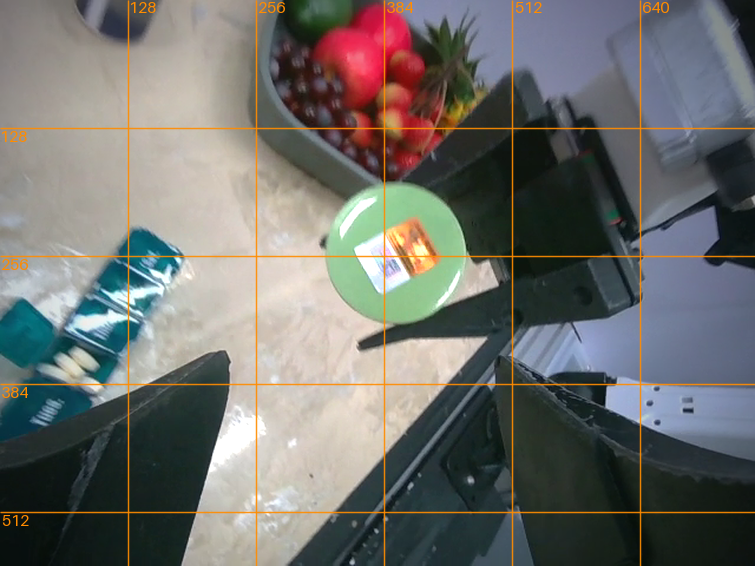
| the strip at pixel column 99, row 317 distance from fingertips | 22.3 cm |
